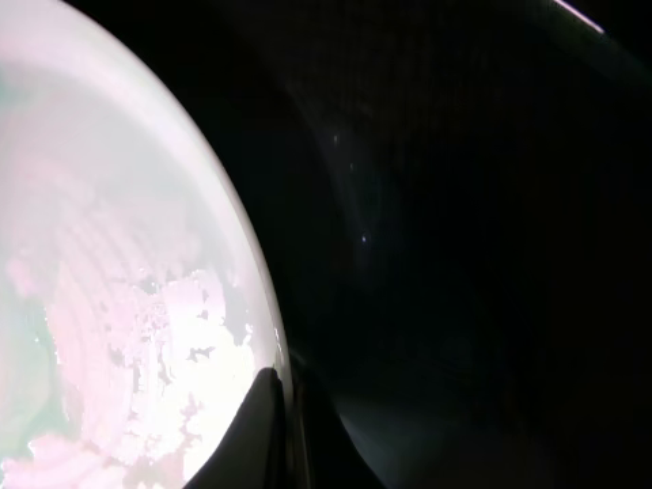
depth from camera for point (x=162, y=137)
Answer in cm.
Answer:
10.6 centimeters.
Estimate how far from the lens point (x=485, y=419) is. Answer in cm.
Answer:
It's 9.8 centimeters away.
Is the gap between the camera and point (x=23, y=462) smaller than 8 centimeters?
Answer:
Nope.
